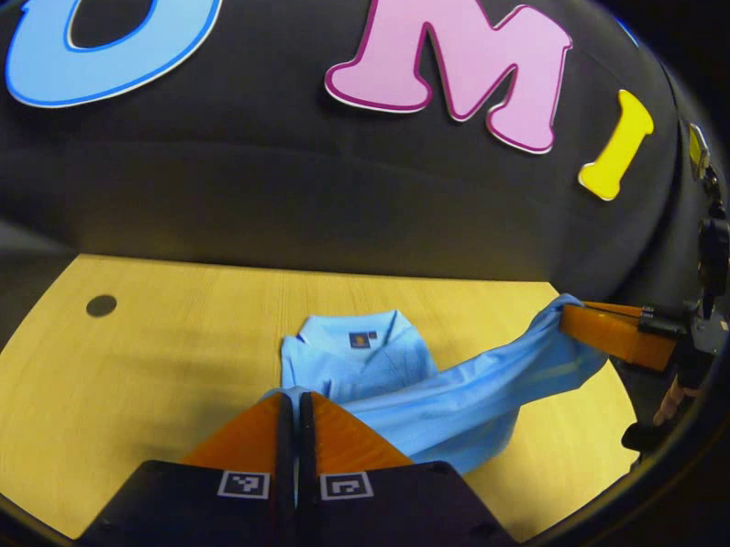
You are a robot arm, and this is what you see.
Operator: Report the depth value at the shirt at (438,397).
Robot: 19.0 centimetres.
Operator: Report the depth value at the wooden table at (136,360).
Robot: 26.7 centimetres.
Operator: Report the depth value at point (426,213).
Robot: 40.7 centimetres.
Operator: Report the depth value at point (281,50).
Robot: 19.1 centimetres.
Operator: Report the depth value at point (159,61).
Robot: 15.3 centimetres.
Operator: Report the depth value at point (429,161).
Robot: 33.5 centimetres.
